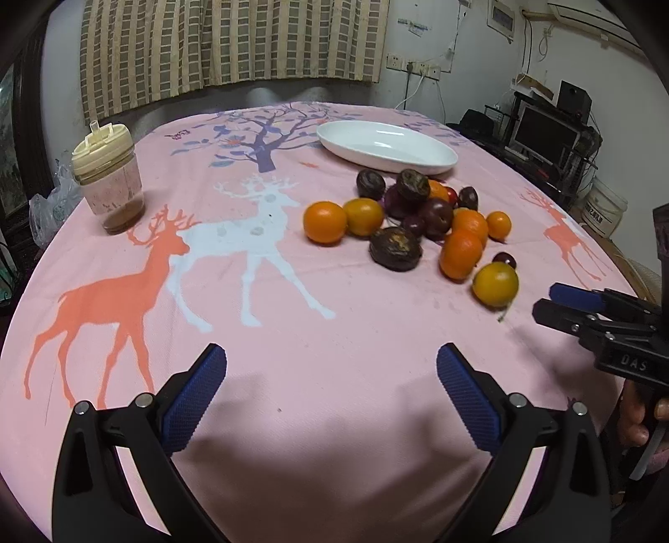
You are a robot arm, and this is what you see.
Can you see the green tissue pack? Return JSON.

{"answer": false}

how far away is point <213, 211> from the camera in this shot
Use cm. Return JSON.

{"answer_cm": 25.8}

Can you see a pink deer-print tablecloth? Return JSON.

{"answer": true}

please estimate depth for point <228, 404>
Use cm. Return JSON.

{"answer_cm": 12.7}

